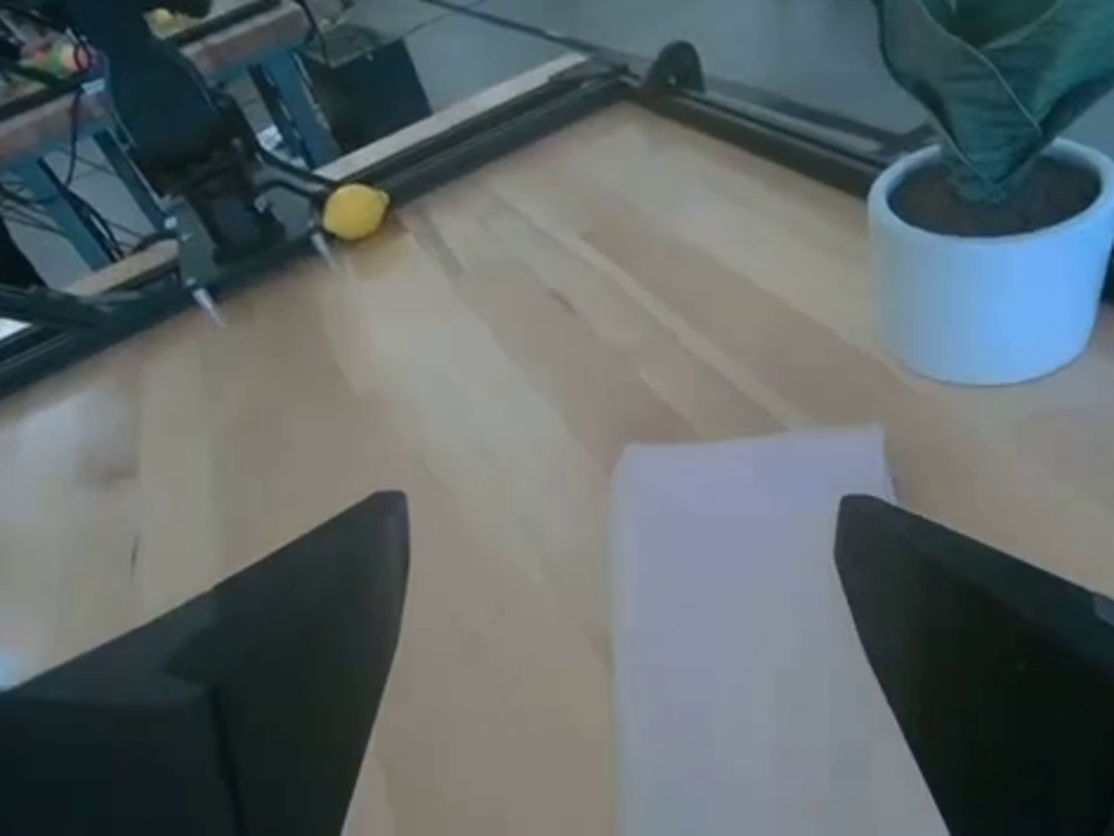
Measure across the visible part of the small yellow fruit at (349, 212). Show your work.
Real span ≈ 4.9 cm
Opposite edges: (324, 212), (383, 212)
Span in the image = 383 - 324 = 59 px
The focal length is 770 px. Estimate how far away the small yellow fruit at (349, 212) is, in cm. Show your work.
Distance = focal length · real span / span in the image = 770 · 4.9 / 59 = 63.9 cm
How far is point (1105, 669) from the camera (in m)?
0.061
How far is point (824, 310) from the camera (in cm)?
40.8
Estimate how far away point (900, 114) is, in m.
2.108
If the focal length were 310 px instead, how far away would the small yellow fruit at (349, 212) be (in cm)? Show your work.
Distance = focal length · real span / span in the image = 310 · 4.9 / 59 = 25.7 cm
